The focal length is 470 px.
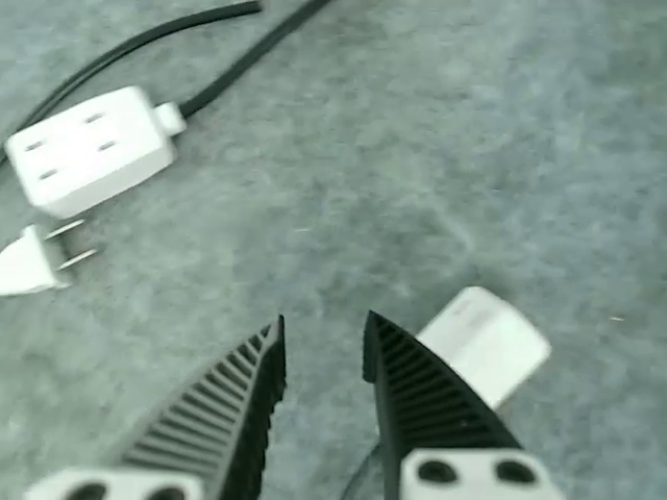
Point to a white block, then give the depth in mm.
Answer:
(485,342), 144 mm

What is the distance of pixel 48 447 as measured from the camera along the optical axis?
0.17 meters

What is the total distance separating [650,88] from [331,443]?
175 mm

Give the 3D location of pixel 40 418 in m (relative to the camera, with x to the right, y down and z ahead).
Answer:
(-0.105, 0.060, 0.170)

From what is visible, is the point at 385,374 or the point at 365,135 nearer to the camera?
the point at 385,374

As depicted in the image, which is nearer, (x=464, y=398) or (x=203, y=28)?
(x=464, y=398)

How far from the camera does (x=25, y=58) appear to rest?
19.3 centimetres

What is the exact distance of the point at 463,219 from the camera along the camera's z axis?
0.566ft

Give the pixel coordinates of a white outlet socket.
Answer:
(92,149)

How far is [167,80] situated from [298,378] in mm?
127

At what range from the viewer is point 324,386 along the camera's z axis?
166 millimetres

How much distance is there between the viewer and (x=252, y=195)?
0.18 meters

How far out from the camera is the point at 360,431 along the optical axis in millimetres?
163

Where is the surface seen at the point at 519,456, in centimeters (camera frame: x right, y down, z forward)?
(3.0, 3.3, 7.6)

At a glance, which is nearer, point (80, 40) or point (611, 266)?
point (611, 266)

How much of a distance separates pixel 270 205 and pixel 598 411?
0.14 m

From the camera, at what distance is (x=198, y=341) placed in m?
0.17

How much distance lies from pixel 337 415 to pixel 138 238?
9.9 centimetres

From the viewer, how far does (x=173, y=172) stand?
0.18m
